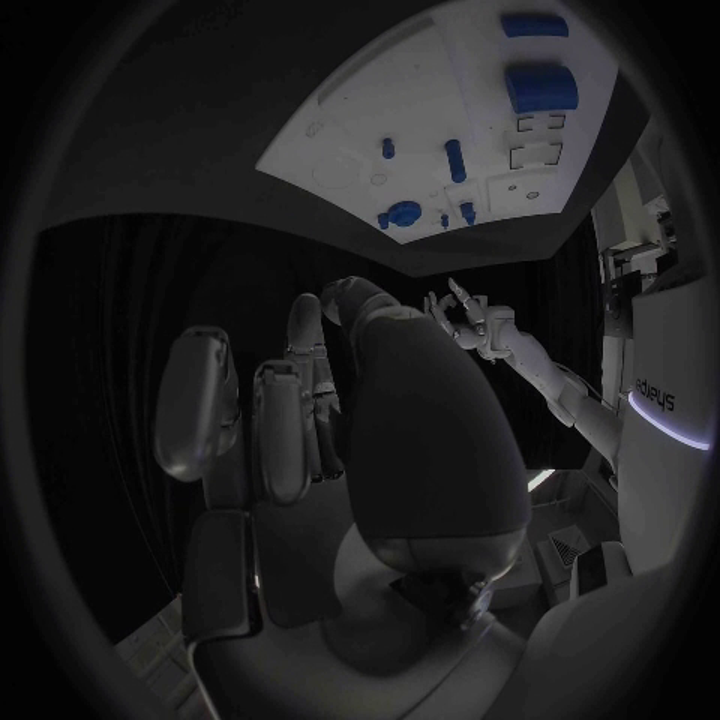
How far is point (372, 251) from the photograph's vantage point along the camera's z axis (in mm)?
518

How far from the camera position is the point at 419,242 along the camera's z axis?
0.476m

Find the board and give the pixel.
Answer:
(435, 98)

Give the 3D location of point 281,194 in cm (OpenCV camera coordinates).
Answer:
(-10.7, -19.3, 24.6)

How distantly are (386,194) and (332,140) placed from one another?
0.130 metres

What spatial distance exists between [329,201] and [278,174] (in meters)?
0.103

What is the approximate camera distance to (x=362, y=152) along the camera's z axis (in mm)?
187

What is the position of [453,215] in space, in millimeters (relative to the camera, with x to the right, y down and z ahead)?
(191, -224, 325)

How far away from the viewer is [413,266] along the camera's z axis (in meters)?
0.675

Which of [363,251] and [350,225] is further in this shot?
[363,251]

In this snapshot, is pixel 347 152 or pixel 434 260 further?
pixel 434 260

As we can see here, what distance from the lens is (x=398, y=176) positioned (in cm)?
22.5

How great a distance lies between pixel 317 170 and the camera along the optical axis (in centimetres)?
20.7

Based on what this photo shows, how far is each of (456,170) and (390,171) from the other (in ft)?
0.301

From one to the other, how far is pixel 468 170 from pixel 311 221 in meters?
0.270

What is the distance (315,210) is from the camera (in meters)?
0.305

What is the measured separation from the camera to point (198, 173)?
156 mm

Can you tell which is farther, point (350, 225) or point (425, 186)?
point (350, 225)
